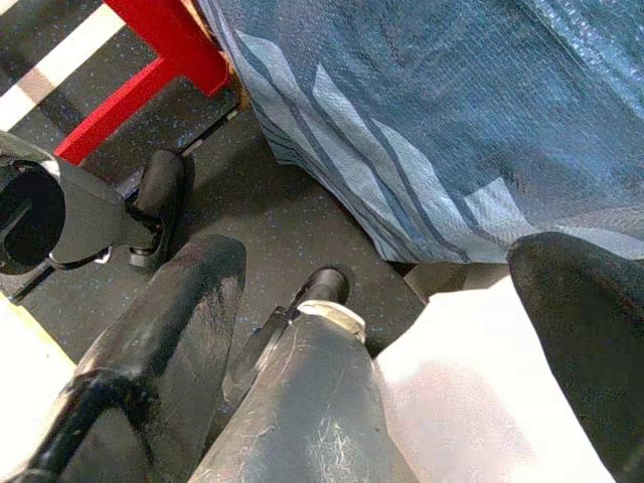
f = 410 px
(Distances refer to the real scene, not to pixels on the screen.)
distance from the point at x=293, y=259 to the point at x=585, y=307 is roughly 59.8 cm
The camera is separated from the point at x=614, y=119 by 16.5 cm.
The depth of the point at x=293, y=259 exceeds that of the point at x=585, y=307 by 59.0 cm.
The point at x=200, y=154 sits 66.3 cm from the camera.
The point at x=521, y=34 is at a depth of 16.4 cm.
